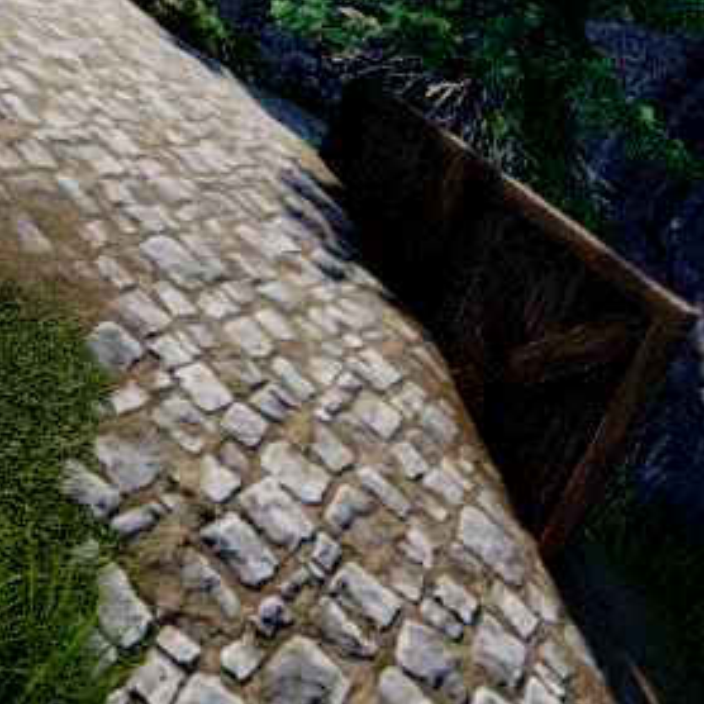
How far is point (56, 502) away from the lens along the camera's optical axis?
4.10m

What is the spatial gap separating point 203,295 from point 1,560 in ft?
7.69

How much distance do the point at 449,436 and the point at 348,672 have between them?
6.99ft

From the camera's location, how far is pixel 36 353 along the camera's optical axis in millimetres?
4515

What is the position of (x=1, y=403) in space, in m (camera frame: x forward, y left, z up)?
(4.23, 1.68, -0.20)

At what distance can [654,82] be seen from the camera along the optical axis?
46.6 feet

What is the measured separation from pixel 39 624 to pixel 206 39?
10.6 metres

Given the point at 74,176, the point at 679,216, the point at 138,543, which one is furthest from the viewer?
the point at 679,216

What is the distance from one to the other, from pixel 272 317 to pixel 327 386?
0.69m

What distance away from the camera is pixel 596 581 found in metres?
6.22

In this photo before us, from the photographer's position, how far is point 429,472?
5592 mm

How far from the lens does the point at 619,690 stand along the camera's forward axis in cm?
518

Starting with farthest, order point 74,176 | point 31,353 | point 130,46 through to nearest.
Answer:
point 130,46 > point 74,176 > point 31,353

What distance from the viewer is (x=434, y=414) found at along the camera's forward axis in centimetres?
618

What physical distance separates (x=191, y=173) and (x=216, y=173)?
375 mm

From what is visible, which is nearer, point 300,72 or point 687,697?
point 687,697

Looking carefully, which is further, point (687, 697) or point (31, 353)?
point (687, 697)

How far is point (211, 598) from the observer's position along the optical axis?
420 centimetres

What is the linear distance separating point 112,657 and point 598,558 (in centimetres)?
424

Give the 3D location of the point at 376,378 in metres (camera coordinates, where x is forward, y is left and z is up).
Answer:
(6.11, -0.19, -0.15)

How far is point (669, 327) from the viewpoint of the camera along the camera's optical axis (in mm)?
4862

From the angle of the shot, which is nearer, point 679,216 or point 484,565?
point 484,565

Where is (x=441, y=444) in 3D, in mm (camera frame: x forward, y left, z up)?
(5931, -649, -601)
